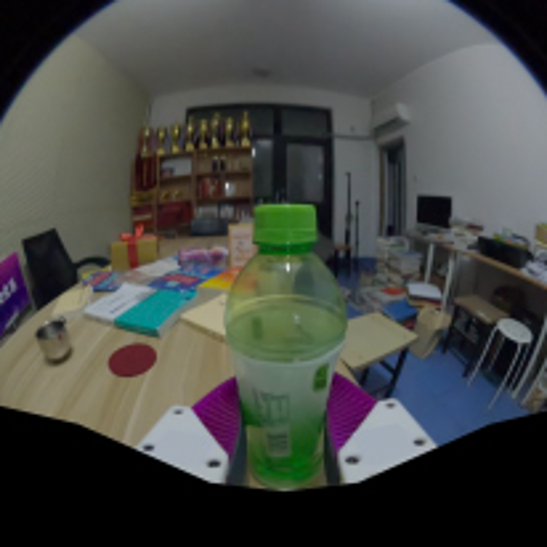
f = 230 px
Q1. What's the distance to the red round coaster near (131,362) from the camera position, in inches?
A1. Approximately 11.4 inches.

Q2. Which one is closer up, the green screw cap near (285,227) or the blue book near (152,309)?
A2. The green screw cap sits closer.

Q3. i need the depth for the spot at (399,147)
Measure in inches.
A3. Depth: 105.7 inches.

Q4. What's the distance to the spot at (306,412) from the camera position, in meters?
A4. I'd estimate 0.093 meters.

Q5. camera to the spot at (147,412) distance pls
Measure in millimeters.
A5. About 199 millimeters from the camera.

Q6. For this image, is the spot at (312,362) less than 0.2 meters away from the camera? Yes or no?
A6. Yes

